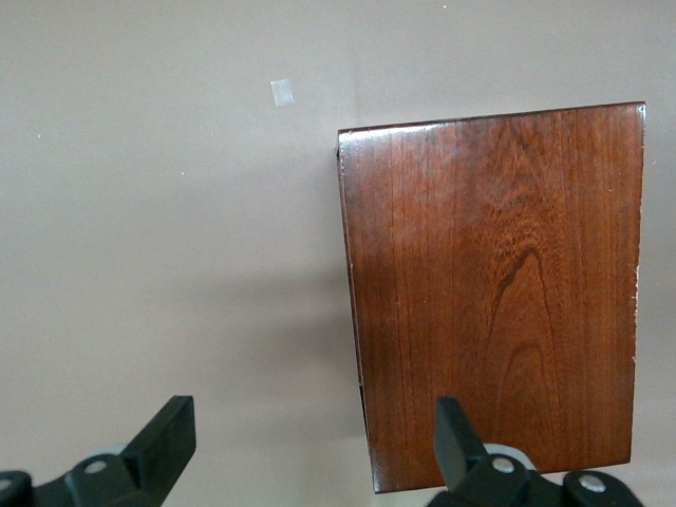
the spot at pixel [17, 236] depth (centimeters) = 54.1
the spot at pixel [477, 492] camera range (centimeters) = 9.6
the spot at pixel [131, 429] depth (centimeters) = 59.7
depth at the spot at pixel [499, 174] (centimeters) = 34.2
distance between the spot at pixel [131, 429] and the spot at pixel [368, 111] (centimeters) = 56.4
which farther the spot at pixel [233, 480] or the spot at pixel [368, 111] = spot at pixel [233, 480]
